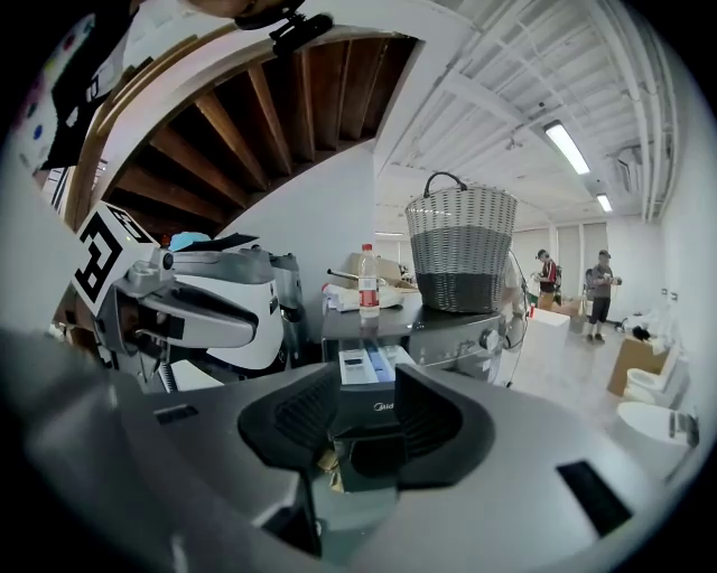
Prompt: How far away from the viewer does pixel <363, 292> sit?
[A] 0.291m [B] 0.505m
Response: [B]

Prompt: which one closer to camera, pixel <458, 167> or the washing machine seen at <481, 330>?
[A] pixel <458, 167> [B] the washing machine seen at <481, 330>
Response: [B]

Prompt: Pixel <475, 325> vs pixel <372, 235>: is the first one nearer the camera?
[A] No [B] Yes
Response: [B]

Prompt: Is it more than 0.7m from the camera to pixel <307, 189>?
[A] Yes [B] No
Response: [A]

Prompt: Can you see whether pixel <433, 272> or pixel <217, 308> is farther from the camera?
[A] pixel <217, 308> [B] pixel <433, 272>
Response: [B]

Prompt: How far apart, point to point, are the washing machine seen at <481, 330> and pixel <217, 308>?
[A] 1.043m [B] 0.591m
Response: [B]

